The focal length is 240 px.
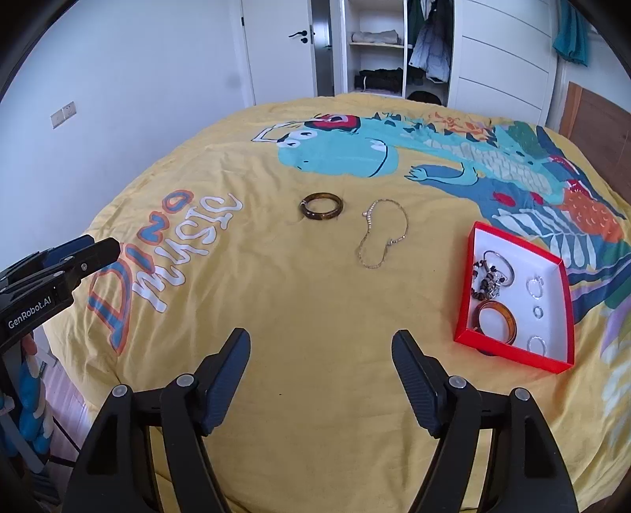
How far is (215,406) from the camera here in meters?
0.069

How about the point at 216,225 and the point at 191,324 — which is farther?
the point at 216,225

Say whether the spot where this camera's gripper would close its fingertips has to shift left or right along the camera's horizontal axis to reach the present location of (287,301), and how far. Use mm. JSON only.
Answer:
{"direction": "left", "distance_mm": 45}

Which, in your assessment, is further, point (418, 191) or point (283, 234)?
point (418, 191)

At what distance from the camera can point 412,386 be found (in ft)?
0.280

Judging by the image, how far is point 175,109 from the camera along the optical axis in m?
1.273

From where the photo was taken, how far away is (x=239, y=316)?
29.8 centimetres

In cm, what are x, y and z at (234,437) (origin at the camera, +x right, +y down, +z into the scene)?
(-9.1, 17.7, 20.0)

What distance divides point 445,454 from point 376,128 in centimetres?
81.5

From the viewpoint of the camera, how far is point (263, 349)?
0.269m

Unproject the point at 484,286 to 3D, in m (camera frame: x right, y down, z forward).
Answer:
(0.240, 0.025, 0.298)

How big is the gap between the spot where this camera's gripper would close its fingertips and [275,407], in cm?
15.3

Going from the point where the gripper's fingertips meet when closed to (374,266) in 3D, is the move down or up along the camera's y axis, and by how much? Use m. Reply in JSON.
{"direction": "up", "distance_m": 0.041}

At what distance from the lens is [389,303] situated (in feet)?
0.996

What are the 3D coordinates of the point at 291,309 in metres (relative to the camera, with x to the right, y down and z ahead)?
(-0.038, 0.051, 0.304)

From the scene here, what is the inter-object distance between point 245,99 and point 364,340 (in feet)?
8.450

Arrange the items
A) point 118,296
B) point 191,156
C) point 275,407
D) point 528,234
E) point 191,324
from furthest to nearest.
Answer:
point 191,156 → point 528,234 → point 118,296 → point 191,324 → point 275,407

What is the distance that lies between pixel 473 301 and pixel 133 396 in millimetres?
365

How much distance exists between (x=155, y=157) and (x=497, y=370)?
6.442 feet

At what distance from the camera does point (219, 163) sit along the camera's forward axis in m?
0.580

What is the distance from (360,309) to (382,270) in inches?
2.88

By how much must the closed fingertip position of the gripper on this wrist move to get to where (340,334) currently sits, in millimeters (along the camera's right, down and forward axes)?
(22, 40, 152)

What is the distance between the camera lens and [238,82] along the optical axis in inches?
69.06

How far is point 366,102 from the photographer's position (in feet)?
2.927

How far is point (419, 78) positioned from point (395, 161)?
123.0cm

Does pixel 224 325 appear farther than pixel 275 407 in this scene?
Yes

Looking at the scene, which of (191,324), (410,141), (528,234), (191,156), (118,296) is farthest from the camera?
(191,156)
